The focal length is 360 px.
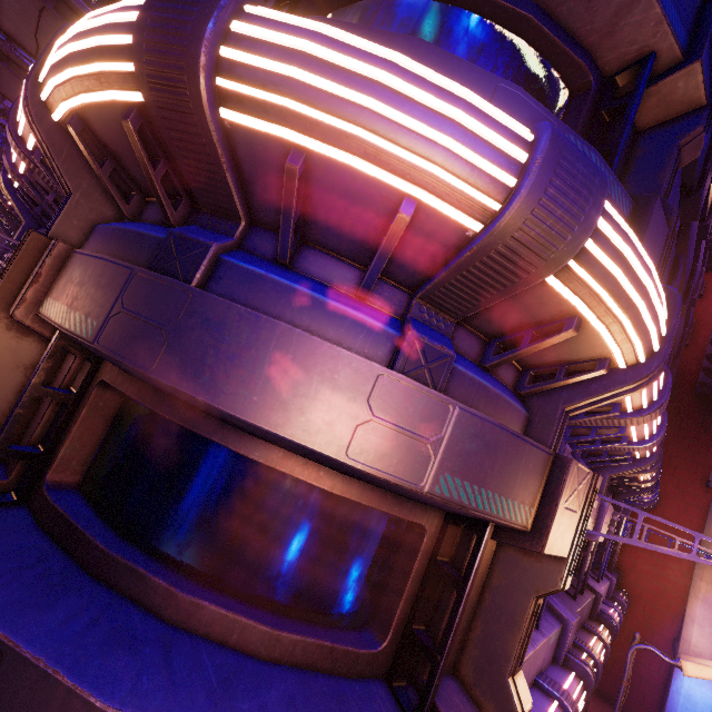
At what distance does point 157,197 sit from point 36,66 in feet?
5.72

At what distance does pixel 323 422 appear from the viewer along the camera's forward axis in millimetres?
2234

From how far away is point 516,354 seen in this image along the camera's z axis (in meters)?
3.01

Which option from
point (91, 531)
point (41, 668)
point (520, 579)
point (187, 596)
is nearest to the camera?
point (41, 668)

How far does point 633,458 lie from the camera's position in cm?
691

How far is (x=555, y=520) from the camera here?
2.71 m

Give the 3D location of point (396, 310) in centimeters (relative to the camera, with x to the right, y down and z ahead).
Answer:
(33, -37, 292)

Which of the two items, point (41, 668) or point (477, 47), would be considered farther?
point (477, 47)

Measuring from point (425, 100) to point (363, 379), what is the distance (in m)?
1.63

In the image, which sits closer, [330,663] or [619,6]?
[330,663]

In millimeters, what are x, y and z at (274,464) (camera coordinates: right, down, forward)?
(-616, 818, 2684)

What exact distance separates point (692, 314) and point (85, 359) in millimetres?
25111

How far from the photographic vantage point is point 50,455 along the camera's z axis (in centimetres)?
317

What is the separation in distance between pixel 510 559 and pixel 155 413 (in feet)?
11.3

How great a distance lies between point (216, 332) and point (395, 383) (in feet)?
3.98

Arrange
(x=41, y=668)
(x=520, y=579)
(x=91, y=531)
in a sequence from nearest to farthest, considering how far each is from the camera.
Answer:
1. (x=41, y=668)
2. (x=91, y=531)
3. (x=520, y=579)

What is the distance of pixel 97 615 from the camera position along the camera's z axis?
2.37 m

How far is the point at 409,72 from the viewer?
2.01 meters

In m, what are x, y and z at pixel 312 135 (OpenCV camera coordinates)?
(-0.26, -1.30, 2.10)

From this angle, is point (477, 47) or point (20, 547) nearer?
point (20, 547)

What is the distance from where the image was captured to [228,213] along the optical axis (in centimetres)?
283

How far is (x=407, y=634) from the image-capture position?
2.88 m

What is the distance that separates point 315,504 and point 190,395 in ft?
4.39
